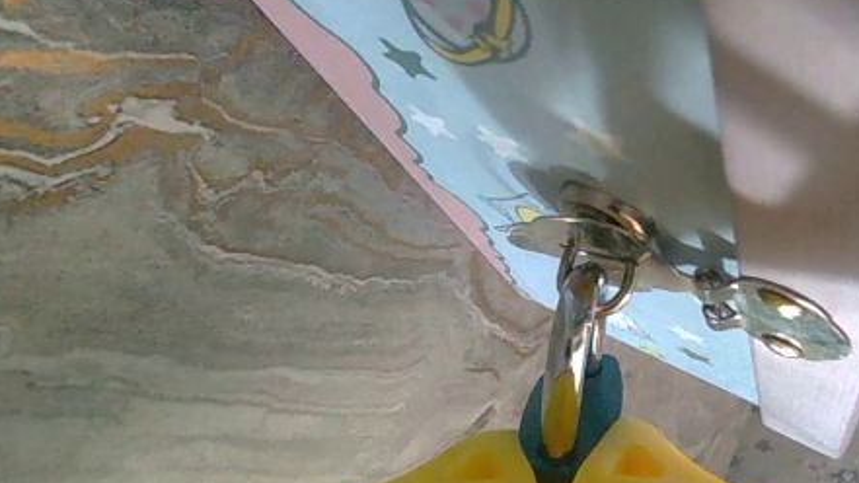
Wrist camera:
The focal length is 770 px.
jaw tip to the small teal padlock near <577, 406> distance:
1 cm
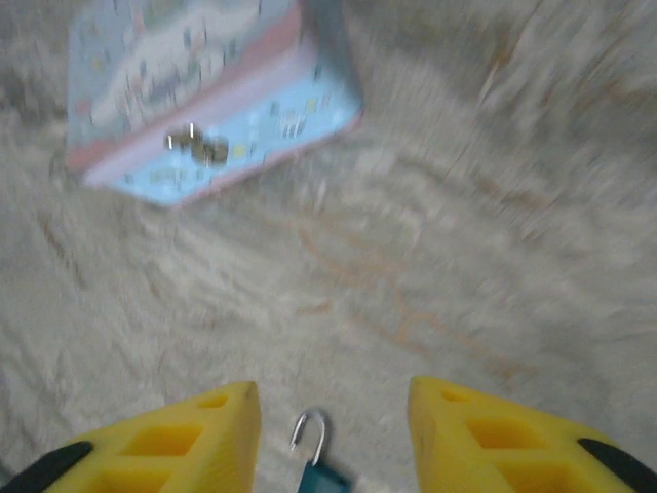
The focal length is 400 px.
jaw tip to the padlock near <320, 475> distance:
13 cm
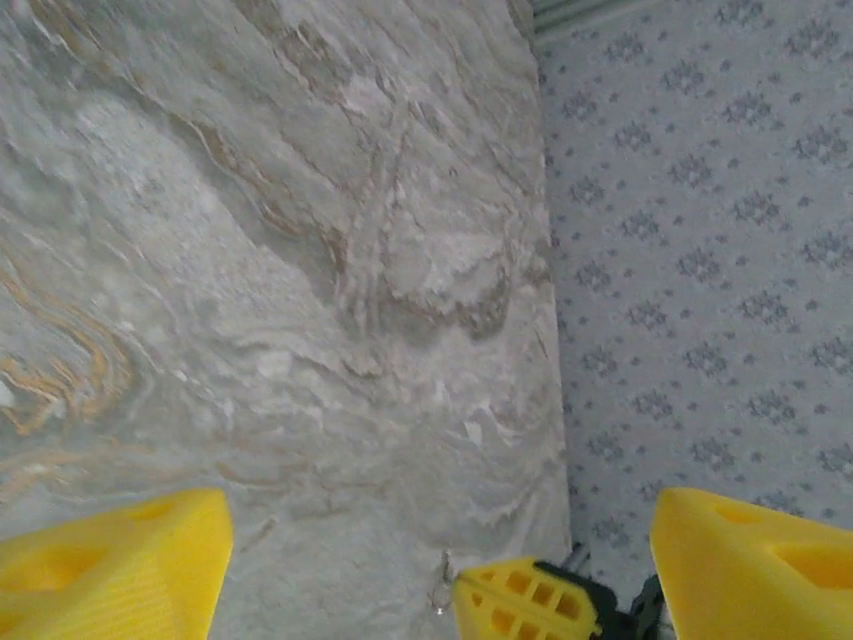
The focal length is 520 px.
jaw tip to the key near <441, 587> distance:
38 cm
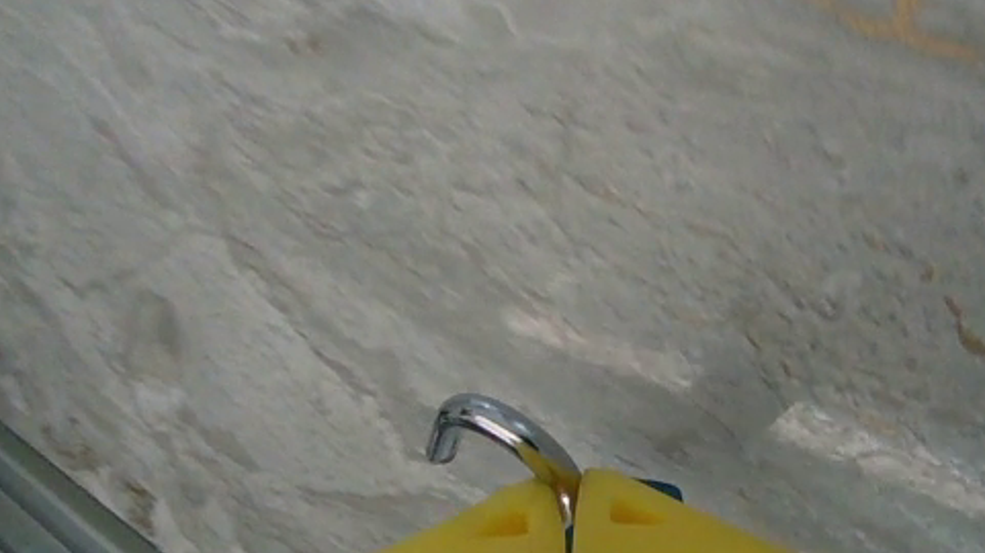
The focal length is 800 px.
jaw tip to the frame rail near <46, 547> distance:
30 cm
